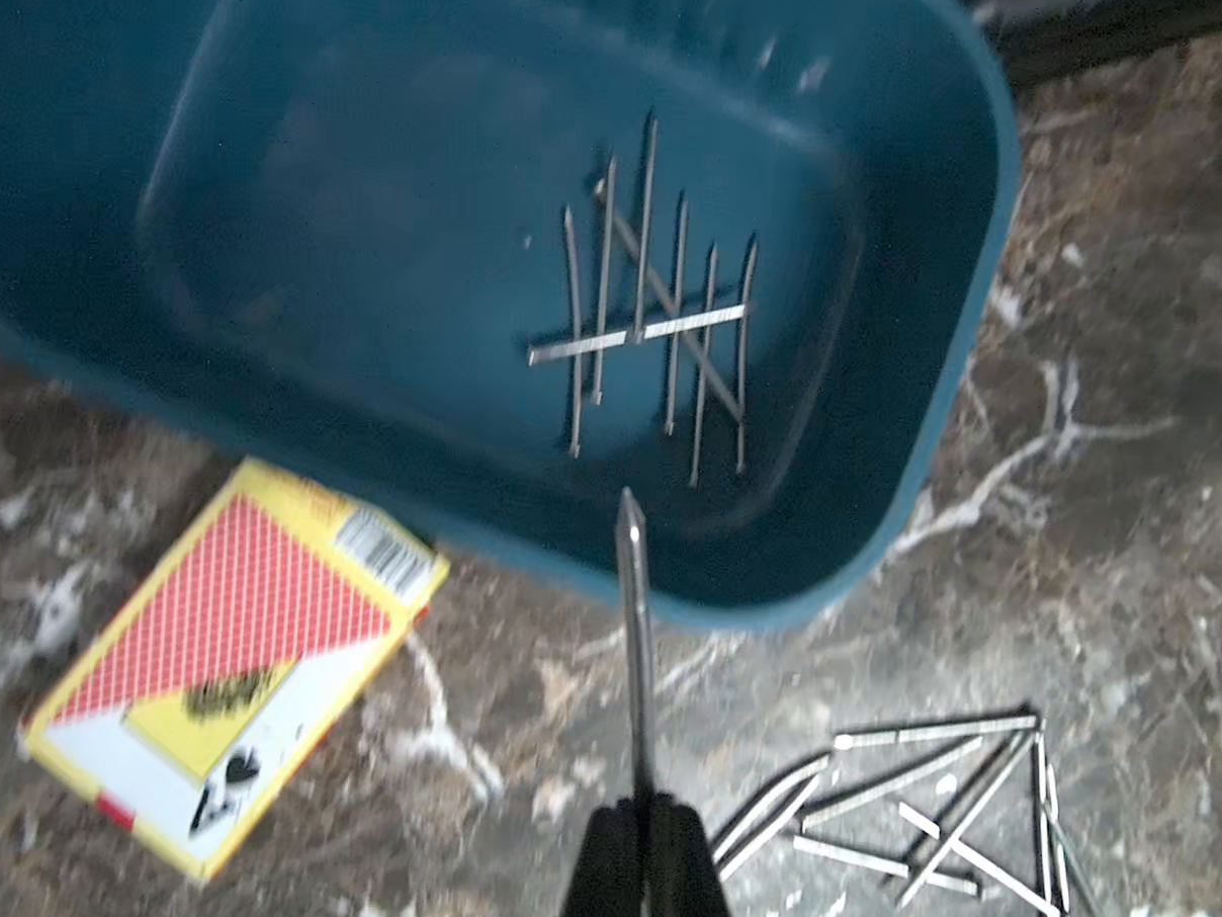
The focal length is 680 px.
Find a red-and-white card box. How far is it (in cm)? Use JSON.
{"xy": [237, 663], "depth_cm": 19.8}
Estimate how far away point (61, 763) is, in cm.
19.2
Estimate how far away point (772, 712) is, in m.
0.23
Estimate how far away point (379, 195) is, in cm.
21.6
